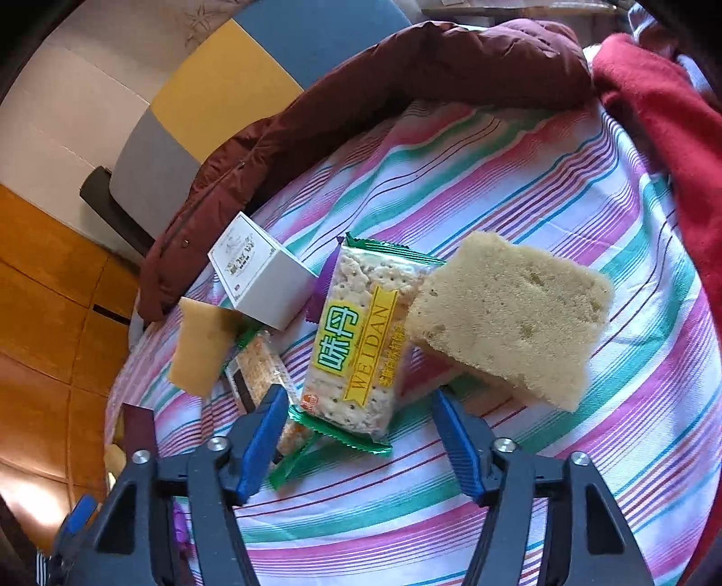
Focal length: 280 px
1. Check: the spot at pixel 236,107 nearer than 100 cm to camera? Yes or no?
Yes.
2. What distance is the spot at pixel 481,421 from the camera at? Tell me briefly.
Depth: 8.7 cm.
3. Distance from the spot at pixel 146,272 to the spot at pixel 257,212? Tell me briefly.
About 18.0 cm apart.
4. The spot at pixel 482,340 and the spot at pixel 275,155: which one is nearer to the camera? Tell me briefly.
Looks like the spot at pixel 482,340.
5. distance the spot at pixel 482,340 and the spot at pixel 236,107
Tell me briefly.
That's roughly 84.6 cm.
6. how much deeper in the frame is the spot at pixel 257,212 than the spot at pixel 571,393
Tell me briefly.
Depth difference is 24.9 cm.
